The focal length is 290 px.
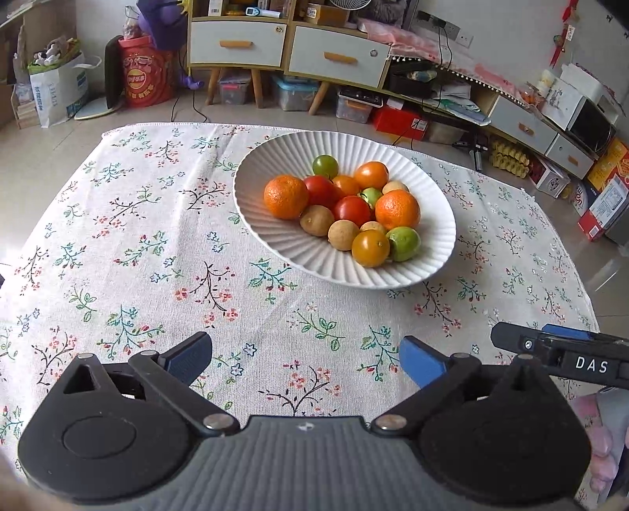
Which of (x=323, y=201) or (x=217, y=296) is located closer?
(x=217, y=296)

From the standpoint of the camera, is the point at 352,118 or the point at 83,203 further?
the point at 352,118

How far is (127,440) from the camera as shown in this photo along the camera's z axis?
46mm

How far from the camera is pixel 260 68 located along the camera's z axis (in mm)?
916

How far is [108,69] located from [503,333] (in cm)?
141.2

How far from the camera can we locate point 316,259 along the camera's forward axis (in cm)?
21.4

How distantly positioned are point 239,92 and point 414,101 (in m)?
0.721

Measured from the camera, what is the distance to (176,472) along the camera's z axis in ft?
0.135

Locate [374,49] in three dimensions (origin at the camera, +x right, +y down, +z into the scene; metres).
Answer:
(0.252, -0.811, 0.836)

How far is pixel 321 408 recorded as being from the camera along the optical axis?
0.600 feet

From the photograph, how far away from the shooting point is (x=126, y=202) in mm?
259

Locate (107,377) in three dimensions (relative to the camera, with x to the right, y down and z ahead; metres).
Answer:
(-0.061, 0.033, 0.071)

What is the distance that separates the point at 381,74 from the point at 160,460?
122.3cm

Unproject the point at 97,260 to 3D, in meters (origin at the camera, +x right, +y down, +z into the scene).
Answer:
(-0.187, -0.008, 0.215)

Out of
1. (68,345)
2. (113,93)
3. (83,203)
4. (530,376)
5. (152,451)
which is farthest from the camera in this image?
(113,93)

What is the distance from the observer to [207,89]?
40.66 inches

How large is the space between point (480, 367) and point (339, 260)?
0.491 ft

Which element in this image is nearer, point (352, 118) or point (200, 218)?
point (200, 218)

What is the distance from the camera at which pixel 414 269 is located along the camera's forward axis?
0.710ft

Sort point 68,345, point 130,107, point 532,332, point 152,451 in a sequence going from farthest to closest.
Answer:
1. point 130,107
2. point 68,345
3. point 532,332
4. point 152,451

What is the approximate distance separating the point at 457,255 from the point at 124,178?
387mm

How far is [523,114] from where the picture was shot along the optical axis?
3.077 feet
